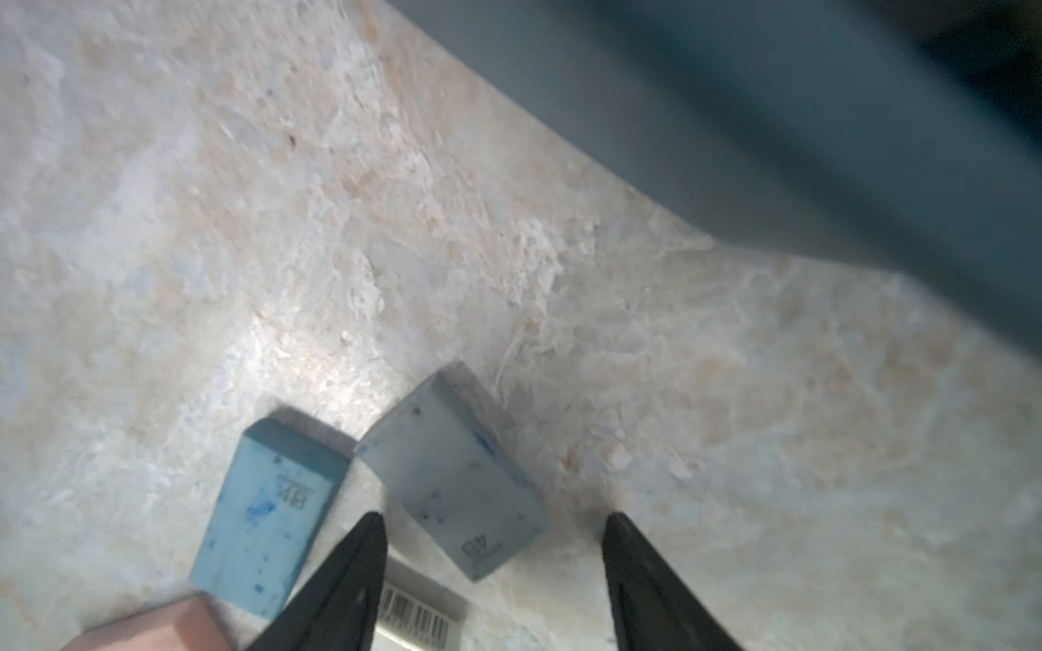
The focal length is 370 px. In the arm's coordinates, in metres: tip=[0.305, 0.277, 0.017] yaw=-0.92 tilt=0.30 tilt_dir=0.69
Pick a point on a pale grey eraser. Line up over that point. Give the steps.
Pale grey eraser: pixel (457, 484)
Where the gripper would land: (499, 534)
Gap right in the picture ≈ -0.010 m
Gap up in the picture ≈ 0.016 m
Picture right, in the arm's axes = (cos(yaw), sin(yaw)) = (cos(-0.92), sin(-0.92)) = (0.606, -0.796)
Picture up, in the arm's axes = (-sin(yaw), cos(yaw)) = (0.796, 0.606)
Move = gap right · picture right + gap up · picture up = -0.010 · (0.606, -0.796) + 0.016 · (0.796, 0.606) = (0.007, 0.018) m
Goal = tip + move = (0.305, 0.277) + (0.007, 0.018) = (0.312, 0.295) m
Distance to move = √(0.007² + 0.018²) = 0.019 m
Lined up already (within 0.02 m)? 0.019 < 0.02, so yes
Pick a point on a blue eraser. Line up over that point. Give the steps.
Blue eraser: pixel (264, 523)
Where the gripper would land: (499, 534)
Gap right in the picture ≈ -0.057 m
Gap up in the picture ≈ 0.006 m
Picture right, in the arm's axes = (cos(yaw), sin(yaw)) = (cos(-0.92), sin(-0.92)) = (0.606, -0.796)
Picture up, in the arm's axes = (-sin(yaw), cos(yaw)) = (0.796, 0.606)
Move = gap right · picture right + gap up · picture up = -0.057 · (0.606, -0.796) + 0.006 · (0.796, 0.606) = (-0.030, 0.049) m
Goal = tip + move = (0.305, 0.277) + (-0.030, 0.049) = (0.275, 0.326) m
Distance to move = √((-0.030)² + 0.049²) = 0.057 m
Lined up already (within 0.02 m)? 0.057 ≥ 0.02, so no
